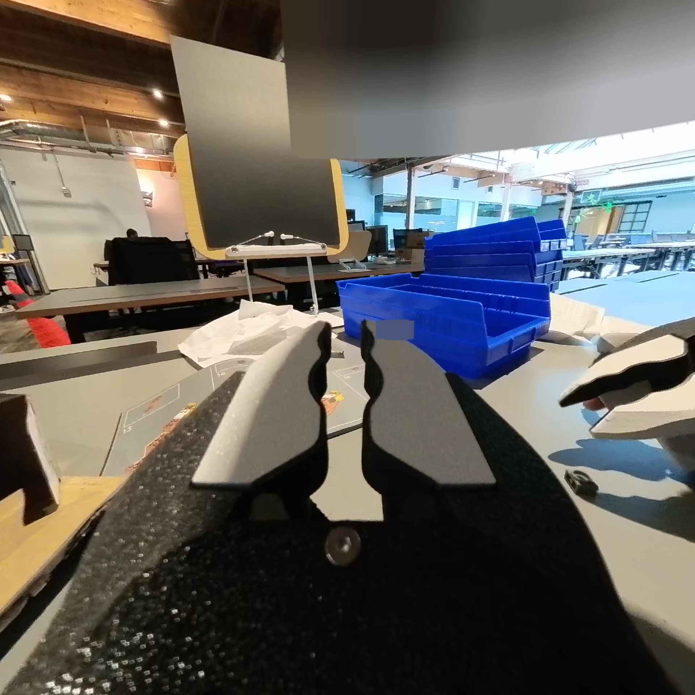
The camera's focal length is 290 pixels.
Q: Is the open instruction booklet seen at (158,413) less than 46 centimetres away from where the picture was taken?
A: yes
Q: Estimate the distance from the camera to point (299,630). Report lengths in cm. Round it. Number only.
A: 4
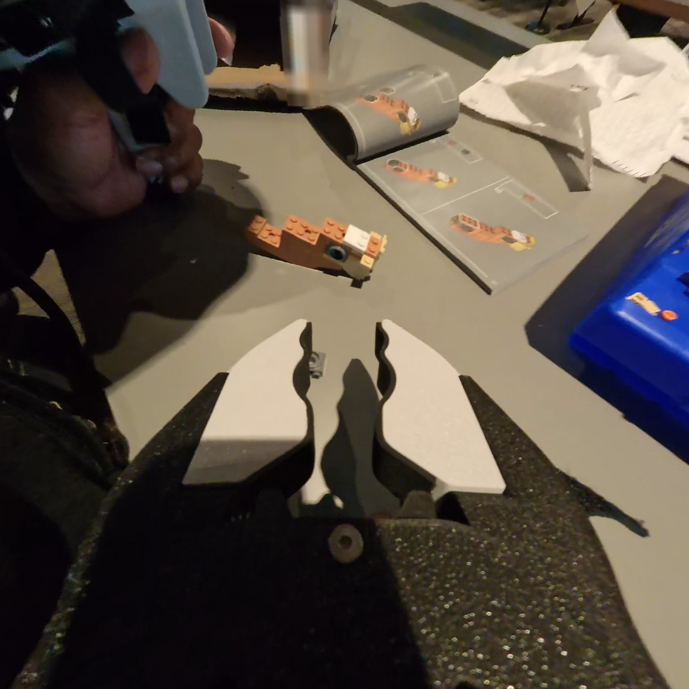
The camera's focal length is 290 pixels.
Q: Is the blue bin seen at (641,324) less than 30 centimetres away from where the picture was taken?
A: yes
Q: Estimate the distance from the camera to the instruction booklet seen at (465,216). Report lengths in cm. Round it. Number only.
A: 25
